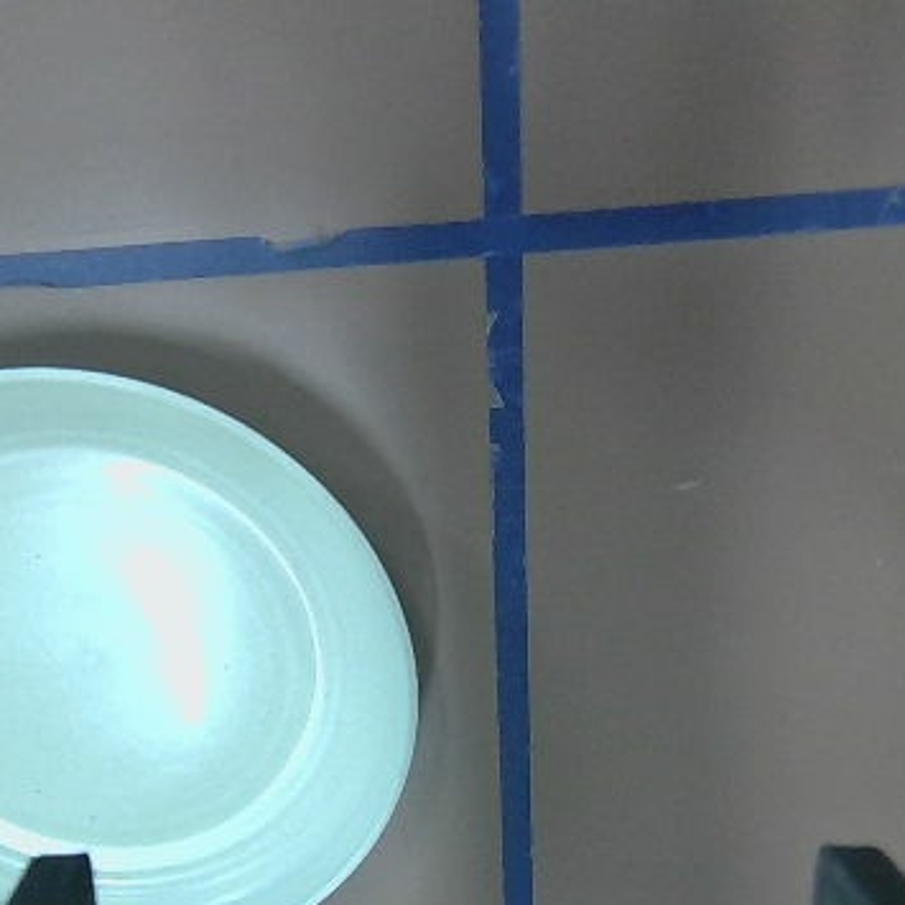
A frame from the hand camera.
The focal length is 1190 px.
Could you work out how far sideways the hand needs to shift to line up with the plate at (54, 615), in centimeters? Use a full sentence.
I need to move sideways to line up with the plate at (54, 615), and the move is 10.8 centimeters to the left.

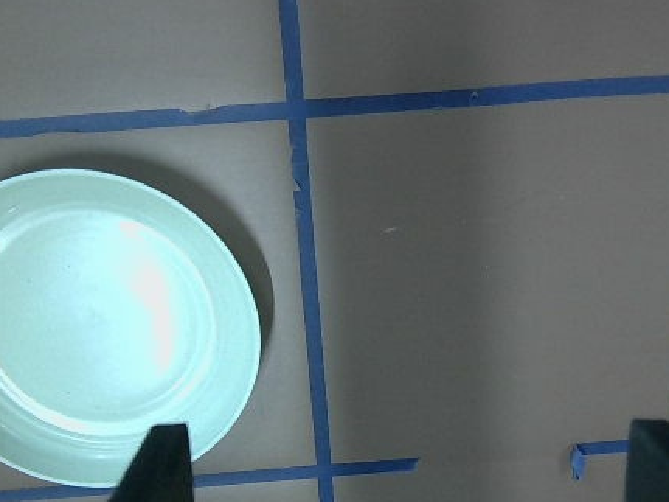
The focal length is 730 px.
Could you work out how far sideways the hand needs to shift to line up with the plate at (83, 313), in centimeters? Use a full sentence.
I need to move sideways to line up with the plate at (83, 313), and the move is 17.8 centimeters to the left.

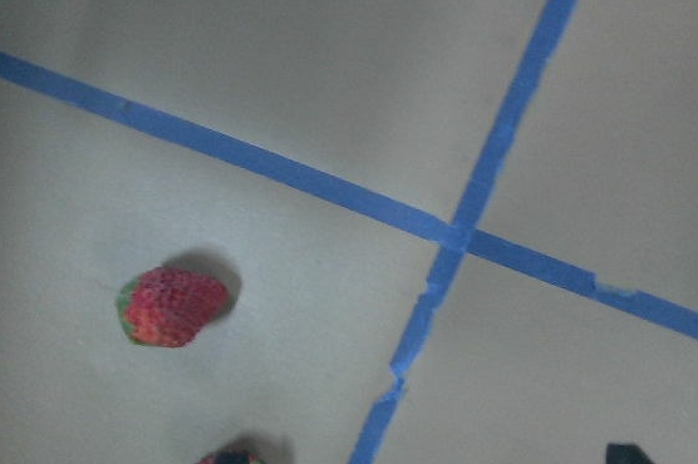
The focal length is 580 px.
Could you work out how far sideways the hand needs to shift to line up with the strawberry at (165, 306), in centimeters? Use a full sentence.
I need to move sideways to line up with the strawberry at (165, 306), and the move is 9.1 centimeters to the left.

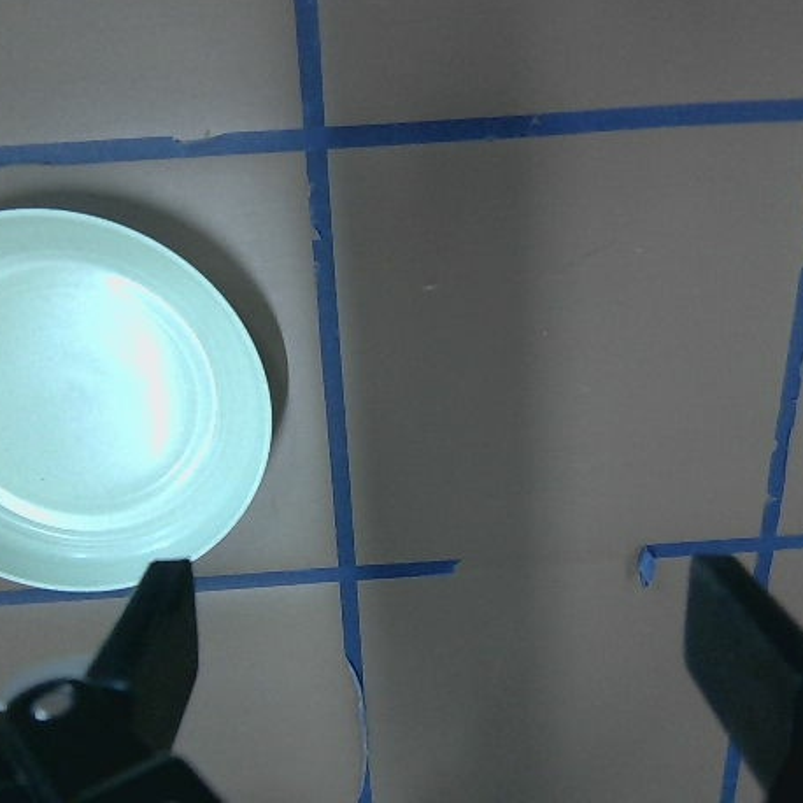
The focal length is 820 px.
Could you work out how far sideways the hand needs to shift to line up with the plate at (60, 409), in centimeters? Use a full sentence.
I need to move sideways to line up with the plate at (60, 409), and the move is 17.5 centimeters to the left.

